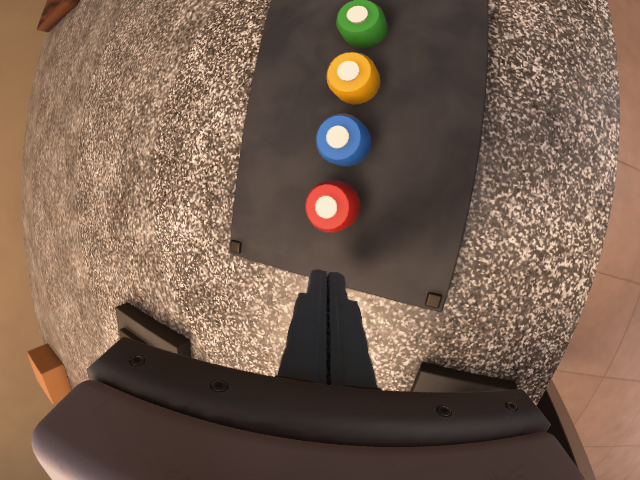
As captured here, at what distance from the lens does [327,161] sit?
0.748ft

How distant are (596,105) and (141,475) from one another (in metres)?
0.334

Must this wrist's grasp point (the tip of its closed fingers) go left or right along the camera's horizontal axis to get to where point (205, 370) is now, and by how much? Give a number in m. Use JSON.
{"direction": "left", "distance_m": 0.034}

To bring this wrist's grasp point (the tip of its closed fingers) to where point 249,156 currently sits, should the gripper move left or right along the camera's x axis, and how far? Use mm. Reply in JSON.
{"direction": "left", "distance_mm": 67}

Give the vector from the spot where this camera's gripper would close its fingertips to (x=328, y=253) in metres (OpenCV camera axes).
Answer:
(0.003, -0.022, 0.034)

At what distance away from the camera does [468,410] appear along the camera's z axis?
0.065m

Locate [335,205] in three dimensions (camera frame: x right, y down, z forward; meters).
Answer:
(0.011, -0.024, 0.204)

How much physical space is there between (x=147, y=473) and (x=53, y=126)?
0.808 meters

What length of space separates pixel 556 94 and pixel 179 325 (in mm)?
492

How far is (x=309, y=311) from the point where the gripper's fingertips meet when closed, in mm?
69

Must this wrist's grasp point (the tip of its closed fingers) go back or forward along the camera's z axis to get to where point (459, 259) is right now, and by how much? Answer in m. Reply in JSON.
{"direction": "forward", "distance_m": 0.020}

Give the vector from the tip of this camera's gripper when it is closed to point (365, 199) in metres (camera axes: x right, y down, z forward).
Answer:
(0.031, -0.064, 0.017)

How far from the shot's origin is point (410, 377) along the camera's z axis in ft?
0.837

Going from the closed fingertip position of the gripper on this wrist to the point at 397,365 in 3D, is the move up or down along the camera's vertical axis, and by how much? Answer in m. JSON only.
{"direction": "down", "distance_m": 0.086}

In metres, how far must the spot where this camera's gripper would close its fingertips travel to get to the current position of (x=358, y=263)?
0.040

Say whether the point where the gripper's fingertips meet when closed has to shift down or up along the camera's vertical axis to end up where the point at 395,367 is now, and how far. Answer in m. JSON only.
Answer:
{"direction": "down", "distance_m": 0.089}

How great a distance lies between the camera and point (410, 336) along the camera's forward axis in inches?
9.83

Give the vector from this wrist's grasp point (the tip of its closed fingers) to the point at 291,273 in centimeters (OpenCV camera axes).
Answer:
(-3.1, -0.1, 7.7)

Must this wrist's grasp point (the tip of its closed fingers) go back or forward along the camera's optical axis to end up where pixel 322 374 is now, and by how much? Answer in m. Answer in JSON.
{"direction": "back", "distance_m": 0.113}

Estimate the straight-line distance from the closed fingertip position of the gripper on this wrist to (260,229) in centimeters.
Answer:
8.9
